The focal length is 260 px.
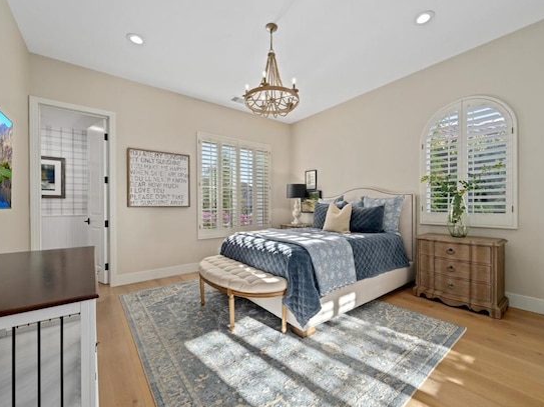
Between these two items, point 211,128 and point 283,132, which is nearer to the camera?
point 211,128

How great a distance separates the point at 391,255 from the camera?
3036 millimetres

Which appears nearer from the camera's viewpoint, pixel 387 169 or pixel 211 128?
pixel 387 169

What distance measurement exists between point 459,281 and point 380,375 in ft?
5.19

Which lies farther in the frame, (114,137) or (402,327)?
(114,137)

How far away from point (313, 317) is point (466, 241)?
173cm

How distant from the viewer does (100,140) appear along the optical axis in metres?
3.72

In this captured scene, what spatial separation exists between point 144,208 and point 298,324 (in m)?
2.82

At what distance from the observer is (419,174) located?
3.34 metres

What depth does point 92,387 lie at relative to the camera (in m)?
1.04

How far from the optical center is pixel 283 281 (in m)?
2.21

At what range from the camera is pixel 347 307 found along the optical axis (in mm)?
2469

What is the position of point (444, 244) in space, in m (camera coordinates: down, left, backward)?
(0.43, -1.83, -2.69)

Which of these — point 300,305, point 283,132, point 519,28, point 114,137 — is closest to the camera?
point 300,305

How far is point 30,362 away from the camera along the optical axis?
1.62 m

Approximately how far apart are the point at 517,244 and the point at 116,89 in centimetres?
513

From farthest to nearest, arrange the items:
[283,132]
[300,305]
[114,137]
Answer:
[283,132] → [114,137] → [300,305]

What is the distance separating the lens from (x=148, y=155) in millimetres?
3839

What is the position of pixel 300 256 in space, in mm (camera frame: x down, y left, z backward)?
(454, -246, -2227)

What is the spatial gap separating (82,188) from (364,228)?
16.7ft

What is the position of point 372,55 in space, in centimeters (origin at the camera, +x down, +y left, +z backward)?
(-174, -118, -302)

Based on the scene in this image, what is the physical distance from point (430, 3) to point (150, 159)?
12.1 ft

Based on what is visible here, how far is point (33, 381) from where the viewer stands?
4.53 ft
